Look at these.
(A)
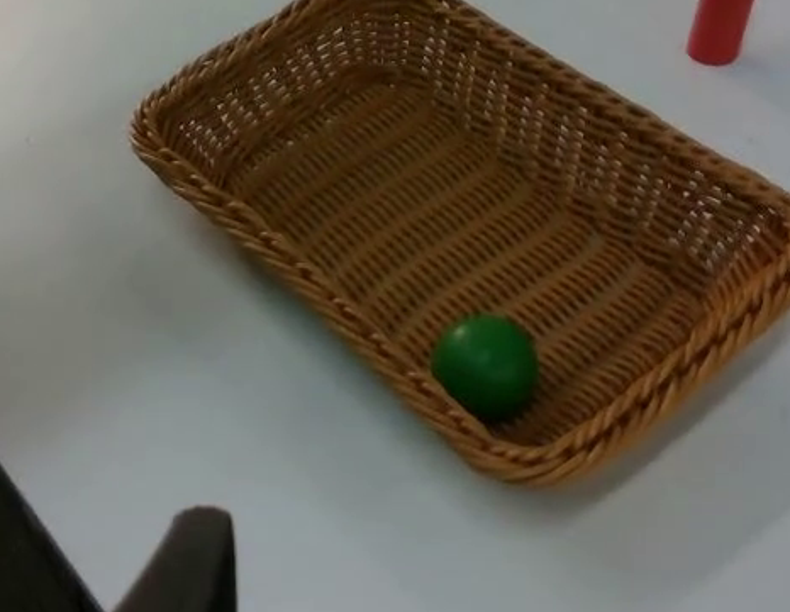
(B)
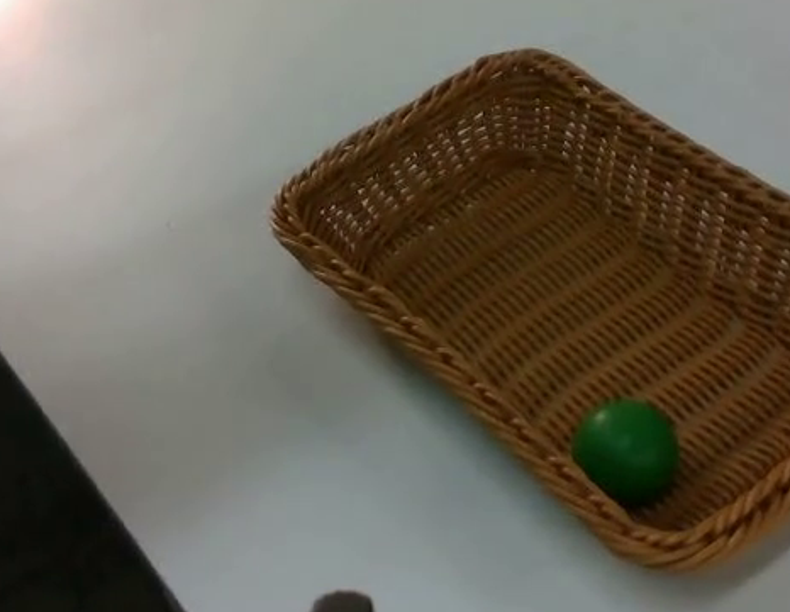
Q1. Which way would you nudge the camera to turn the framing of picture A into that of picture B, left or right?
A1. left

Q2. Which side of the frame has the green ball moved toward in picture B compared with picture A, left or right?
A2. right

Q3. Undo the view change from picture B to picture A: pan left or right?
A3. left

